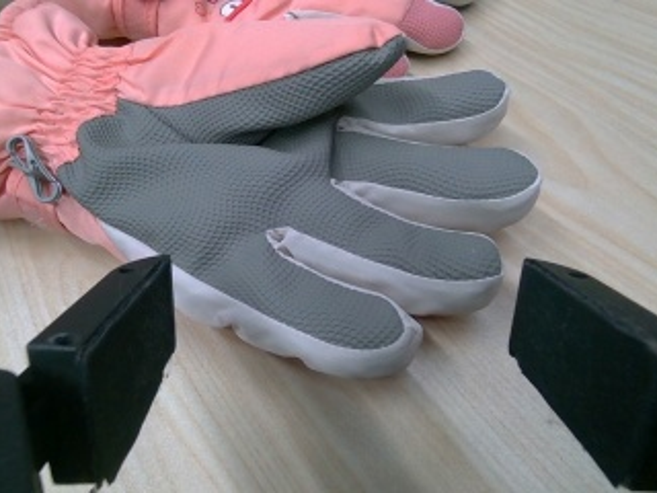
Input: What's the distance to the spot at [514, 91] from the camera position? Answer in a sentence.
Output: I'd say 7.8 inches.
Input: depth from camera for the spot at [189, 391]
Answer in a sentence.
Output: The camera is 5.5 inches from the spot at [189, 391].
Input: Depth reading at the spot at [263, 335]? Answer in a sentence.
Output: The depth is 5.0 inches.
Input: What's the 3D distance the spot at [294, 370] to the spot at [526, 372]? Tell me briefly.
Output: Around 2.8 inches.
